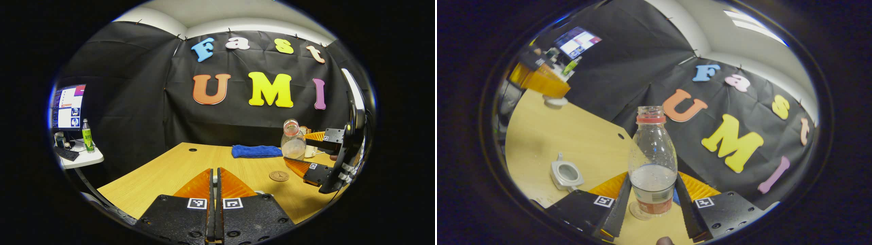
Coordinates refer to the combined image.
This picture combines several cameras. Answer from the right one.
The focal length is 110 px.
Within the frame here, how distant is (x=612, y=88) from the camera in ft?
3.13

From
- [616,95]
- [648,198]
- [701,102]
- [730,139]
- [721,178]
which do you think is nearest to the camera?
[648,198]

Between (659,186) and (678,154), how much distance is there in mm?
611

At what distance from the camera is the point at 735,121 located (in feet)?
2.03

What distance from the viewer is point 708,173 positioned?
1.748 feet

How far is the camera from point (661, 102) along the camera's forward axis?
95.6 cm

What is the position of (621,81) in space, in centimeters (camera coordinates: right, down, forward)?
(-33.9, -48.4, 97.4)

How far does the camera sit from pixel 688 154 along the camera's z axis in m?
0.65

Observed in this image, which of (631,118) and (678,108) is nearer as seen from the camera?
(678,108)

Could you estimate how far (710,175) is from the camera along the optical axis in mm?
520

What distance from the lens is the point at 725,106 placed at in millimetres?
714

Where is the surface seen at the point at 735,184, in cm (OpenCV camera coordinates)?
(46.3, 38.7, 40.9)

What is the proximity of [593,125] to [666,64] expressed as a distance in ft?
3.66

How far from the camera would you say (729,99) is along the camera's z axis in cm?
72.8

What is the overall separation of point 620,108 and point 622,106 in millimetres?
41

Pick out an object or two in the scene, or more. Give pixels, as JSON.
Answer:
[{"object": "water bottle", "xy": [652, 159]}]

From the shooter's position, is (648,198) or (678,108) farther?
(678,108)

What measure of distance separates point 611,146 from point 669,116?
514 millimetres
